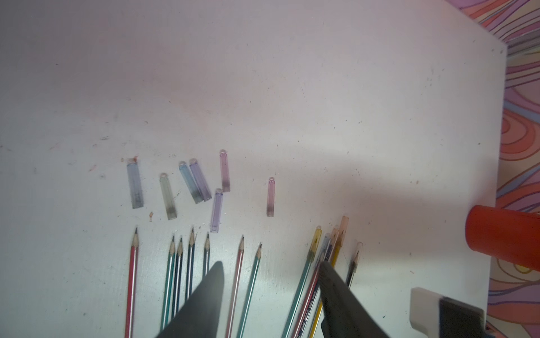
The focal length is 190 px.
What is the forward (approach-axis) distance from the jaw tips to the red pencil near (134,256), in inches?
3.3
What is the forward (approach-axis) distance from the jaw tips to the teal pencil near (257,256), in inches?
4.7
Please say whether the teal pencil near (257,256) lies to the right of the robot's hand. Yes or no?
No.
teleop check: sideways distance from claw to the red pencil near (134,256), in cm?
15.3 left
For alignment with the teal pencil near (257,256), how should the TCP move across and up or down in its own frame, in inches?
0.7 left; 5.3 down
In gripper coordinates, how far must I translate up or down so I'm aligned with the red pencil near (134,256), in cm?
9.1 down
